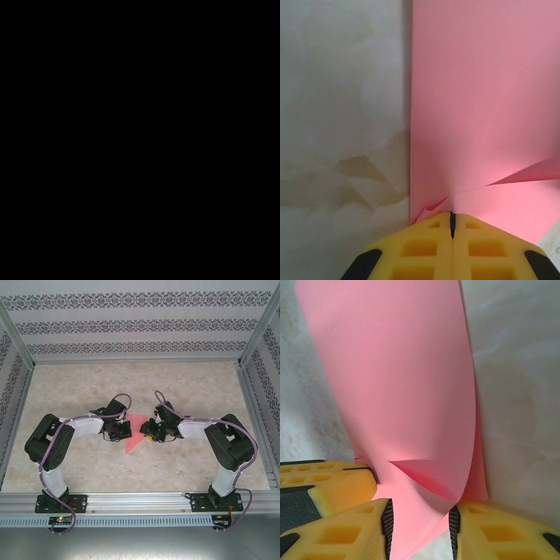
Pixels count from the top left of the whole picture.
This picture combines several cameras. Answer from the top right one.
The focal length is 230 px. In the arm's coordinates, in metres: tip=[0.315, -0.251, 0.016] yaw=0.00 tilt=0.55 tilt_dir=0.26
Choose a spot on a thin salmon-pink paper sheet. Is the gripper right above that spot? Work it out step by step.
Thin salmon-pink paper sheet: at (501, 105)
Going straight down, the gripper lands at: (449, 222)
Error right in the image ≈ 0.023 m
Error up in the image ≈ 0.047 m
Image right, in the arm's axes = (cos(yaw), sin(yaw)) = (cos(0.00), sin(0.00)) = (1.000, 0.000)
Image up, in the arm's axes = (-sin(yaw), cos(yaw)) = (0.000, 1.000)
Move = error right * image right + error up * image up = 0.023 * (1.000, 0.000) + 0.047 * (0.000, 1.000) = (0.023, 0.047) m
New position = tip + move = (0.315, -0.251) + (0.023, 0.047) = (0.338, -0.204) m
Length of the move = sqrt(0.023^2 + 0.047^2) = 0.052 m
Lined up (within 0.02 m)? 0.052 >= 0.02, so no
